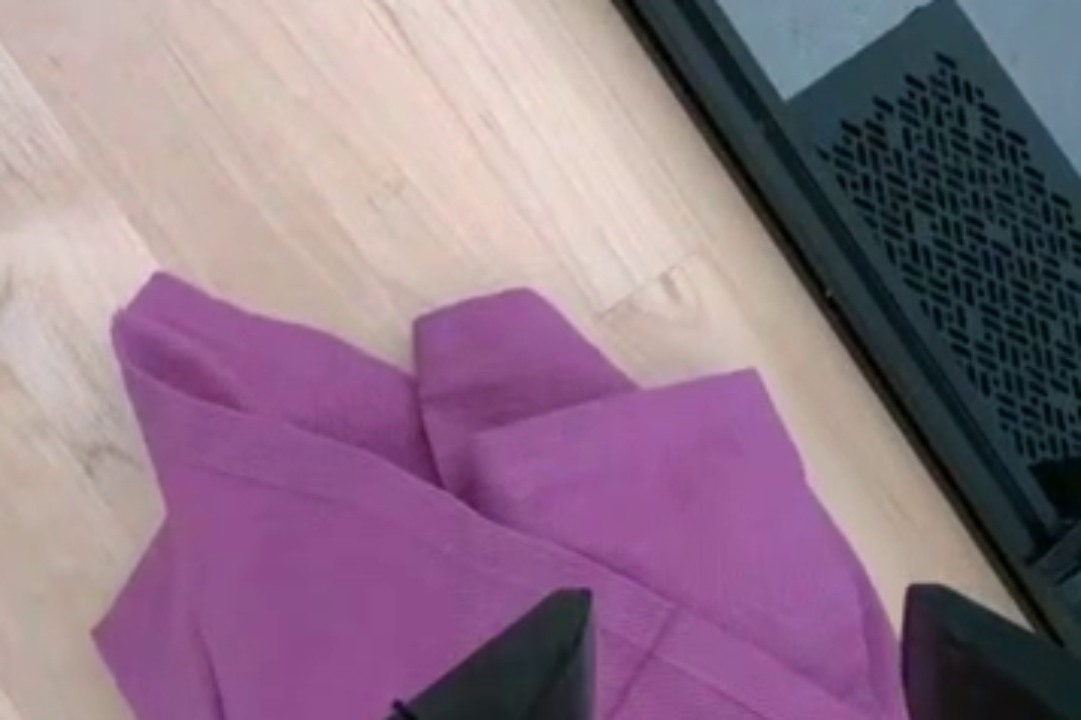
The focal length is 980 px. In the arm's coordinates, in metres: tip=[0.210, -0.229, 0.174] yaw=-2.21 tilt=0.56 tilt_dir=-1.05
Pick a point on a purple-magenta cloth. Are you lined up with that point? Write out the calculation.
Purple-magenta cloth: at (501, 576)
Spot straight below the gripper: (538, 615)
Offset right in the picture ≈ -0.015 m
Offset up in the picture ≈ 0.010 m
Picture right, in the arm's axes = (cos(yaw), sin(yaw)) = (cos(-2.21), sin(-2.21)) = (-0.597, -0.803)
Picture up, in the arm's axes = (-sin(yaw), cos(yaw)) = (0.803, -0.597)
Move = offset right × picture right + offset up × picture up = -0.015 × (-0.597, -0.803) + 0.010 × (0.803, -0.597) = (0.017, 0.006) m
New position = tip + move = (0.210, -0.229) + (0.017, 0.006) = (0.227, -0.223) m
Distance to move = √(0.017² + 0.006²) = 0.018 m
Lined up (within 0.02 m)? 0.018 < 0.02, so yes
